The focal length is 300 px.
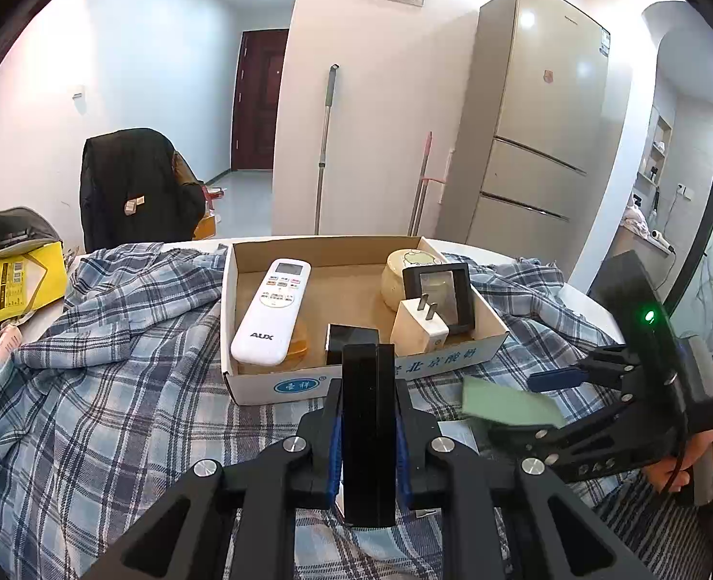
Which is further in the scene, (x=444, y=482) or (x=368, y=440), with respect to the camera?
(x=368, y=440)

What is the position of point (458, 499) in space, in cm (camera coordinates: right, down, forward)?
(2.2, 4.5, 4.9)

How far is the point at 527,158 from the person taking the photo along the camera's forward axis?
983 millimetres

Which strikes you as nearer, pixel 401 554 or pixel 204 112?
pixel 401 554

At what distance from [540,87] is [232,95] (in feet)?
12.65

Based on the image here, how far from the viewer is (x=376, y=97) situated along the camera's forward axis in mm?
1272

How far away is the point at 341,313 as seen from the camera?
29.1 centimetres

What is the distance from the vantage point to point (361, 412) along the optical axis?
9.5 cm

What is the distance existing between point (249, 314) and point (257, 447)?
101mm

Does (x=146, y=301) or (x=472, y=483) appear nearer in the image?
(x=472, y=483)

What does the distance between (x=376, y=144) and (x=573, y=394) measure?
146.3 cm

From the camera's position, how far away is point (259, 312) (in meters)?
0.22

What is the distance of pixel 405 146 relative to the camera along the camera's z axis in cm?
141.3

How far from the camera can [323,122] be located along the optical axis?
1.33 meters

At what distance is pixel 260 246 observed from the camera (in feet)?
1.03

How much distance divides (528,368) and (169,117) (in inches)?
118.57

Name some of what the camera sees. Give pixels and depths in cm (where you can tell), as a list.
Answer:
- cardboard box [281,388]: 18.7 cm
- cream round tin [393,285]: 29.5 cm
- tall fridge [537,120]: 88.6 cm
- dark red door [257,101]: 328.5 cm
- yellow bag [26,280]
- mop handle [324,145]: 138.9 cm

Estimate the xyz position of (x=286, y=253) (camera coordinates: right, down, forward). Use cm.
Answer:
(-8.0, -4.2, 33.0)
